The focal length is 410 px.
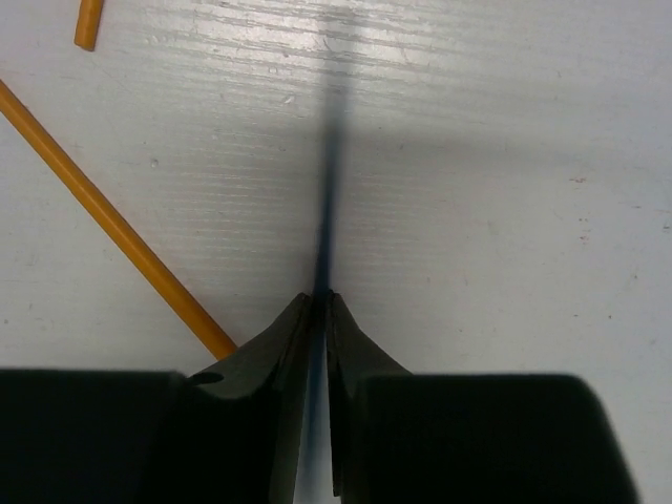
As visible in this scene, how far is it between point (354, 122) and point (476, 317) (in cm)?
8.5

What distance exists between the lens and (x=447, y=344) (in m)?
0.159

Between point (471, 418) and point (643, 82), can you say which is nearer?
point (471, 418)

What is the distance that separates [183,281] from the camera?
14.5cm

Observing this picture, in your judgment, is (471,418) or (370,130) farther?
(370,130)

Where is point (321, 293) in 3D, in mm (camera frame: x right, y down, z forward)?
(-5, 13, 150)

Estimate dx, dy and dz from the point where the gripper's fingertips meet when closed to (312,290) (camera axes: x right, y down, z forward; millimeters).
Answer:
(-2, -5, 0)

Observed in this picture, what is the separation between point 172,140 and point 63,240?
0.052 m

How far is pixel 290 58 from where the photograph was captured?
124 mm

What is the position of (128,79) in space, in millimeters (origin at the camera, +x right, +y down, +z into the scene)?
(-63, -54, 124)

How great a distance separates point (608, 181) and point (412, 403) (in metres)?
0.143

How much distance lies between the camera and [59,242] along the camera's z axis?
0.454 ft

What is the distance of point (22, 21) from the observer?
11.7 cm

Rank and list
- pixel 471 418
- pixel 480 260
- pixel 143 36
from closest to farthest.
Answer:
pixel 471 418 < pixel 143 36 < pixel 480 260

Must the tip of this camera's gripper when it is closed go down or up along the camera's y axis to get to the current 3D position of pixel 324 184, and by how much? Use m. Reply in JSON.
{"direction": "up", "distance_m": 0.041}

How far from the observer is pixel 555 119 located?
13.4 centimetres

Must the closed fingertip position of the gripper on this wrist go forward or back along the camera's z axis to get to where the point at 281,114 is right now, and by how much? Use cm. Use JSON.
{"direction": "back", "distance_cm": 2.0}

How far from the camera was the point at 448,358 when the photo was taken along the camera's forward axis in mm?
161

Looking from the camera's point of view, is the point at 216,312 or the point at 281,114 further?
the point at 216,312

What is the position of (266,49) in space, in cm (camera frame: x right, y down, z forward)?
(-2.1, -6.3, 12.3)

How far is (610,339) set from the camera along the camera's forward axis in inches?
6.39

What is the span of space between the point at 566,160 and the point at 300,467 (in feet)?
0.522

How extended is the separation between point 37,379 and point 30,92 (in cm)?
12.8

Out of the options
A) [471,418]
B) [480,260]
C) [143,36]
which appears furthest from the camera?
[480,260]

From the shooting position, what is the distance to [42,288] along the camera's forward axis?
14.3cm

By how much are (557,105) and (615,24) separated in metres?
0.028

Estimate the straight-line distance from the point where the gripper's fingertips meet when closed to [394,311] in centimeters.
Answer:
2.8
